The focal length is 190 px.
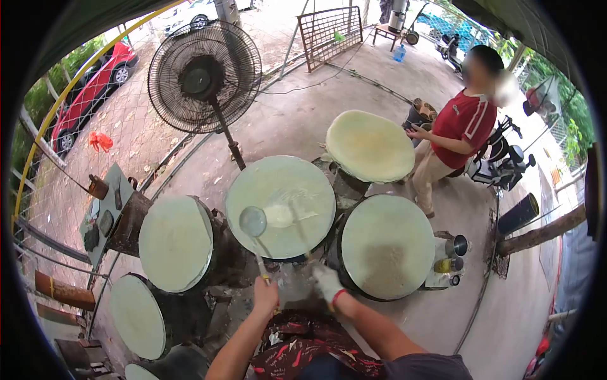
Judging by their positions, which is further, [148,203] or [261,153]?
[261,153]

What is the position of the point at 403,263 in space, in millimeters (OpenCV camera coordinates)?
(352, 251, 600)

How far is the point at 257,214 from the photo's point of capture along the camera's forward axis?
63.3cm

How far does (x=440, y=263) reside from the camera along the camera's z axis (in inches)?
33.04

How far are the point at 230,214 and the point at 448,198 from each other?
2.098 m

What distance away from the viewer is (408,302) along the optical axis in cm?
131.1

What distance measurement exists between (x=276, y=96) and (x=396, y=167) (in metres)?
1.835

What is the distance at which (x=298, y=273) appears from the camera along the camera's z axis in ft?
4.260

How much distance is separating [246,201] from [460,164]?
123.3cm

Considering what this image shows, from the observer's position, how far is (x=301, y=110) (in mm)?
1997

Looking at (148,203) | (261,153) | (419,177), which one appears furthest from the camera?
(261,153)

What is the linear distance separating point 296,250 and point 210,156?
61.73 inches

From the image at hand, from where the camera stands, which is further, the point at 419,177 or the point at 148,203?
the point at 419,177

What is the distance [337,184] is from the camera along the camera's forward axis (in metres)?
1.020

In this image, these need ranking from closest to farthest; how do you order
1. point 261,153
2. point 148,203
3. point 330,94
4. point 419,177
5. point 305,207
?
point 305,207, point 148,203, point 419,177, point 261,153, point 330,94

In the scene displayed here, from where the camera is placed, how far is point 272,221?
639 millimetres

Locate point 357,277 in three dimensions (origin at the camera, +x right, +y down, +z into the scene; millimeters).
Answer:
(173, 280, 590)

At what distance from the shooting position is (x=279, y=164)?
75.5cm

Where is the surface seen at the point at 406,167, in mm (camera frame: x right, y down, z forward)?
(409, -101, 707)

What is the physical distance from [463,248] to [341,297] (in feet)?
3.276

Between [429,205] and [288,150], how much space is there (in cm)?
134.9

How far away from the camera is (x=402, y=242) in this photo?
61.7 centimetres
